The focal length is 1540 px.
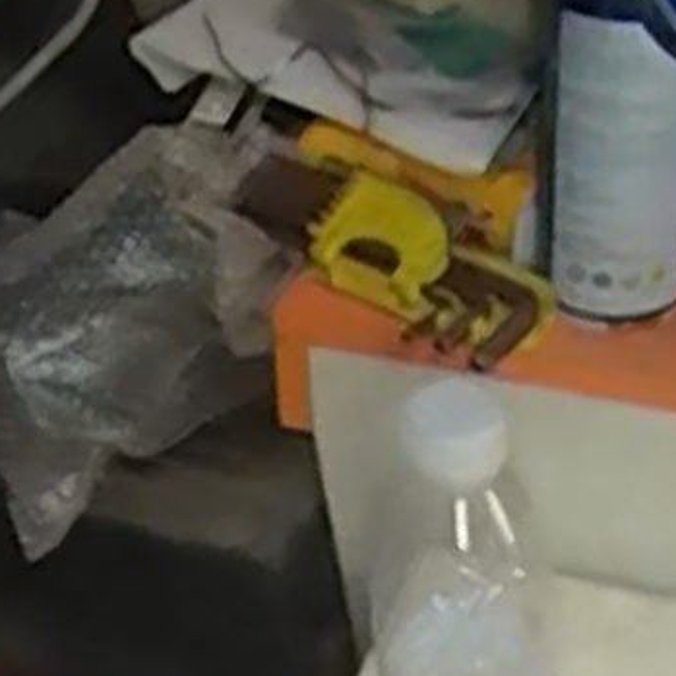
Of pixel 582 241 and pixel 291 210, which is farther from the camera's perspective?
pixel 291 210

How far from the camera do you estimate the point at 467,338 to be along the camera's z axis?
26.19 inches

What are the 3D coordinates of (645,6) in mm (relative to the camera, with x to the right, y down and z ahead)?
(118, -126, 602)

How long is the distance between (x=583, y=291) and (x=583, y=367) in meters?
0.033

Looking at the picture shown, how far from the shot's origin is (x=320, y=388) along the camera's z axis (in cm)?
70.6

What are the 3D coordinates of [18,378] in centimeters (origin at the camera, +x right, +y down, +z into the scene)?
(-15.0, 2.0, 73.6)

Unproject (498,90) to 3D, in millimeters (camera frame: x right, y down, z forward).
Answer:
(71, -109, 693)

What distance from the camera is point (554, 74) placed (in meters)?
0.643

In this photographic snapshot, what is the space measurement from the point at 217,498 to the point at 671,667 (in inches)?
10.06

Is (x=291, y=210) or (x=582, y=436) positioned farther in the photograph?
(x=291, y=210)

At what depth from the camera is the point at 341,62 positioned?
0.736 metres

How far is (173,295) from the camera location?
2.392 feet

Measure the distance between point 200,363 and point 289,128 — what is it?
0.401 ft

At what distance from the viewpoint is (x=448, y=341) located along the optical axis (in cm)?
67.2

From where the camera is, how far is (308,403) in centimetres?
71.9

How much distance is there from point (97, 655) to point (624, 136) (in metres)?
0.406

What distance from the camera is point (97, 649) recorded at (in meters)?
0.824

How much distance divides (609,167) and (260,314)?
7.09 inches

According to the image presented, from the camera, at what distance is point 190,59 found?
776mm

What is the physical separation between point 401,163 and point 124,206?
0.135 metres
